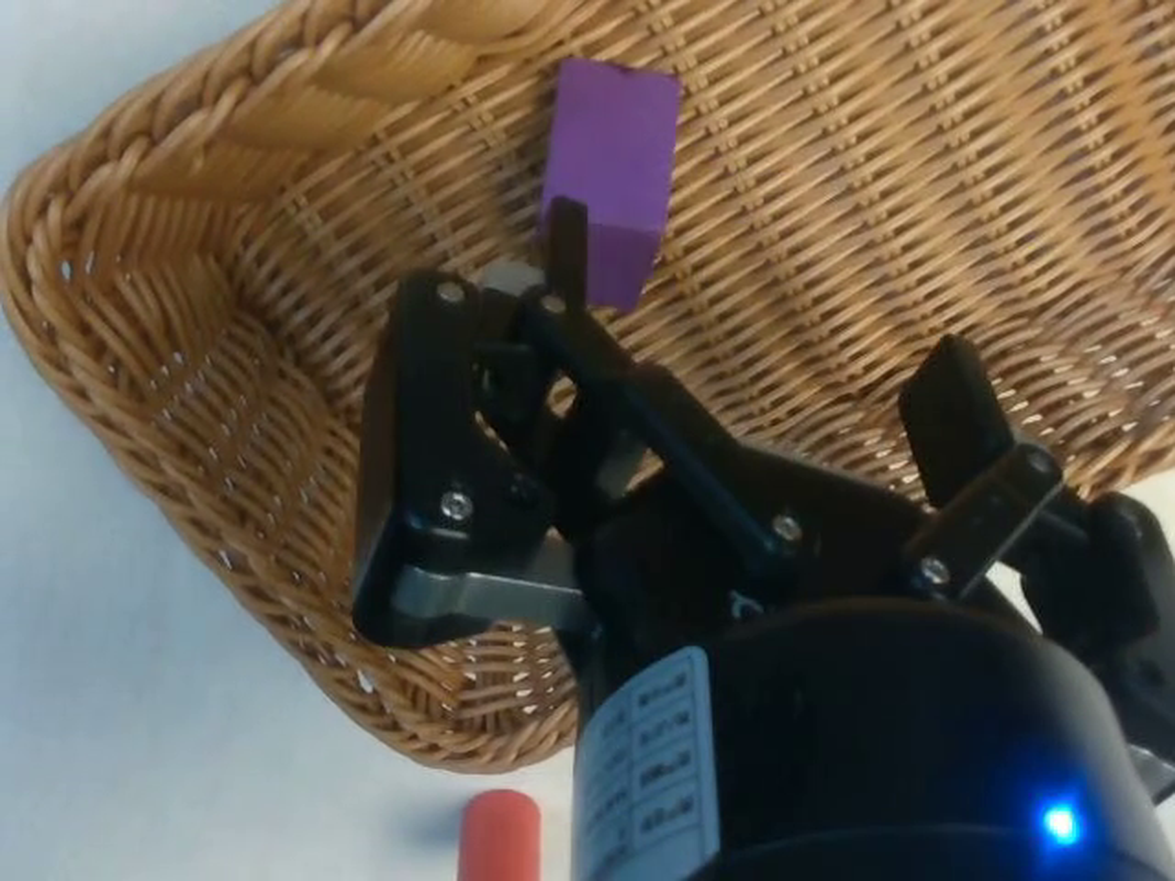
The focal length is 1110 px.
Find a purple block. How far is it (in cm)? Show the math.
Position in the image: (614, 133)
Edge pixels: (547, 176), (669, 193)
Span in the image = sqrt((669 - 547)**2 + (193 - 176)**2) = 123 px
Actual span ~ 2.8 cm
Distance from the camera = focal length * actual span / span in the image = 1110 * 2.8 / 123 = 25.3 cm
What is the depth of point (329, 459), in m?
0.30
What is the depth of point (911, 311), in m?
0.31
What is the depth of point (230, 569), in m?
0.27
